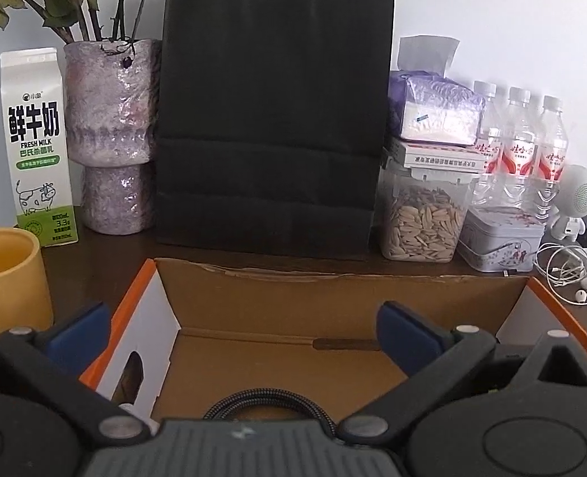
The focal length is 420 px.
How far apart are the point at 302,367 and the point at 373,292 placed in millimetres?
81

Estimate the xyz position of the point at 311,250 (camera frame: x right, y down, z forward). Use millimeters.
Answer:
(22, 14, 495)

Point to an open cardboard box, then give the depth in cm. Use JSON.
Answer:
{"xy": [337, 305], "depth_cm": 33.1}

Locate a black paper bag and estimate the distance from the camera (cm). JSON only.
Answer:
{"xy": [270, 107], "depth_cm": 43.5}

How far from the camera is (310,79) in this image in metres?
0.422

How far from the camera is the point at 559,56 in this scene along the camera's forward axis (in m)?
0.506

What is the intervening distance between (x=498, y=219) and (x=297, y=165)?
266 millimetres

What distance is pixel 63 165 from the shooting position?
41.6cm

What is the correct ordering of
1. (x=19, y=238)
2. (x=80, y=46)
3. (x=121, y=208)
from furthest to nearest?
(x=121, y=208)
(x=80, y=46)
(x=19, y=238)

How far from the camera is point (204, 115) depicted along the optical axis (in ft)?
1.436

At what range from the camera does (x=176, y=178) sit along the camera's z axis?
46.4cm

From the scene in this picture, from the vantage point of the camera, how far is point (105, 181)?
1.521ft

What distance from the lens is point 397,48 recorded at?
506 millimetres

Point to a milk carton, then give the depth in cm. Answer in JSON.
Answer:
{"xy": [37, 147], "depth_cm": 38.8}

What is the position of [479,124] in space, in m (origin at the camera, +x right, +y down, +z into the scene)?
(0.214, -0.123, 0.428)

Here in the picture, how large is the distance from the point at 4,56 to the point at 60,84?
0.081m

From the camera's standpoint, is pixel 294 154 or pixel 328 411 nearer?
pixel 328 411

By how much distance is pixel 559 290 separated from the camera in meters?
0.454

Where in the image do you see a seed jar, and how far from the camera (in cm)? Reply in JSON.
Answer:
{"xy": [424, 220], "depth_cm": 47.9}

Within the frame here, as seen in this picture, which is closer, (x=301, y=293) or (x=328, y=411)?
(x=328, y=411)

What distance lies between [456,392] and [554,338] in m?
0.032

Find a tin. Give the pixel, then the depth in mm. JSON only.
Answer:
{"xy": [502, 236], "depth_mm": 475}
